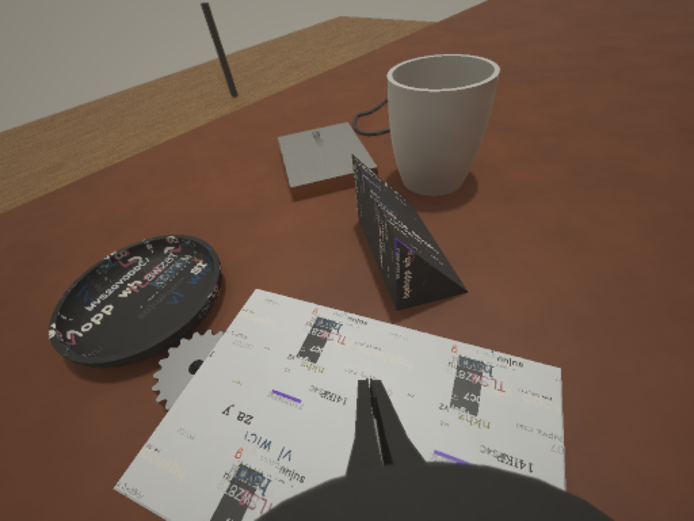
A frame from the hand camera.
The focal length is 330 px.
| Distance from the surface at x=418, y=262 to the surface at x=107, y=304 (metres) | 0.252 m |
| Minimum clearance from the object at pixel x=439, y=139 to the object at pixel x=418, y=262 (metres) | 0.022 m |
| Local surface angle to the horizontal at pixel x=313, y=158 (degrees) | 0° |
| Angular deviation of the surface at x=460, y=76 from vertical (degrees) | 1° |
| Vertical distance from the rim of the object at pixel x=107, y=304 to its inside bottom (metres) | 0.016 m |
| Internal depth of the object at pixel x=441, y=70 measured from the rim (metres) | 0.099 m |
